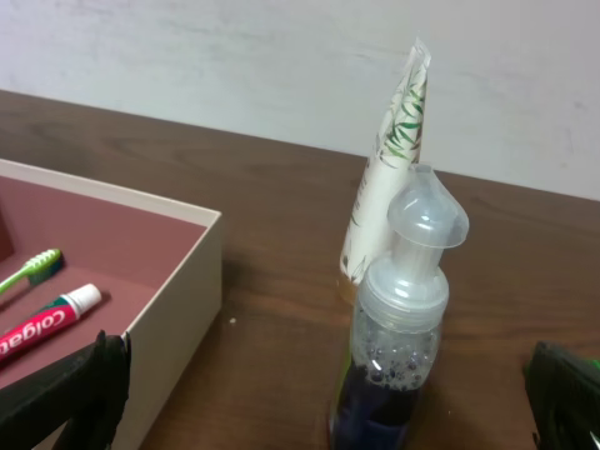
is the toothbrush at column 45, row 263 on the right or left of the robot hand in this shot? left
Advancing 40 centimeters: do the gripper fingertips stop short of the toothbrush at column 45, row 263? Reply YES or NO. NO
